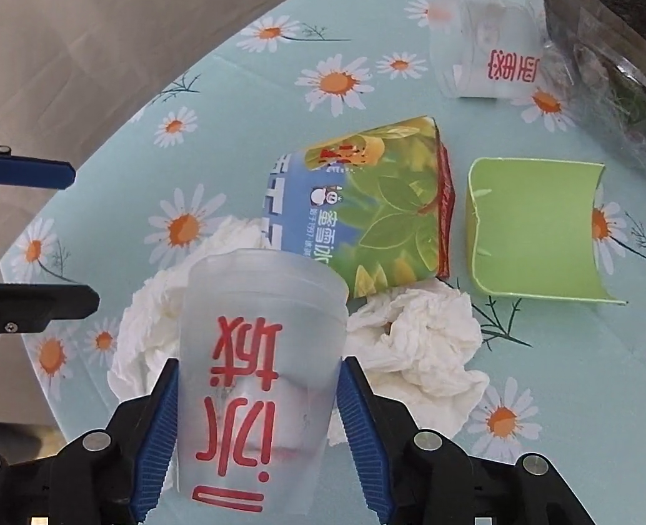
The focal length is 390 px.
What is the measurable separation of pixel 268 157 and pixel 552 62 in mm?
221

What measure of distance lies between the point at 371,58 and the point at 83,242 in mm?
267

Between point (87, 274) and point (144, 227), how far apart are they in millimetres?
56

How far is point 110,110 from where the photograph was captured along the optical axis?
46.5 centimetres

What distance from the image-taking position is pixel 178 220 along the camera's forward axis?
242 millimetres

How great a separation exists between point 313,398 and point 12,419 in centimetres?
73.0

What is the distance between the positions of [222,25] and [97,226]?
43.2 centimetres

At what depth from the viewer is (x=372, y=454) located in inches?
3.18

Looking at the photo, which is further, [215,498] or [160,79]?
[160,79]

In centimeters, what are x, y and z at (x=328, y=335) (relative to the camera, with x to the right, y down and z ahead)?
(0.2, 2.1, 11.0)

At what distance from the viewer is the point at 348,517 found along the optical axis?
15.7 centimetres

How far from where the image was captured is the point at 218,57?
1.010 ft

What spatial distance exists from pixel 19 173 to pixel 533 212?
28.0 cm

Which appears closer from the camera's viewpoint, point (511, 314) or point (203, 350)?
point (203, 350)

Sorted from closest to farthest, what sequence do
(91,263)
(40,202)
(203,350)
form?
1. (203,350)
2. (91,263)
3. (40,202)

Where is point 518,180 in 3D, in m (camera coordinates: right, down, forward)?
(0.100, -0.040, 0.174)

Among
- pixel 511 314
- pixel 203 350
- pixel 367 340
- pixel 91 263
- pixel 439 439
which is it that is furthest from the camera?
pixel 91 263

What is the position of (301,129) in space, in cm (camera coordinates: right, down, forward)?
(-1.3, -9.1, 25.3)

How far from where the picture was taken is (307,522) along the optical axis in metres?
0.16

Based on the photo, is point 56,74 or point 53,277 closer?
point 53,277

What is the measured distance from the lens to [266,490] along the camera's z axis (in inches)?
3.42

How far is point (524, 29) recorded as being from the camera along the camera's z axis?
18.0cm

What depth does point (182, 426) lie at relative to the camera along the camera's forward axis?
0.310 ft
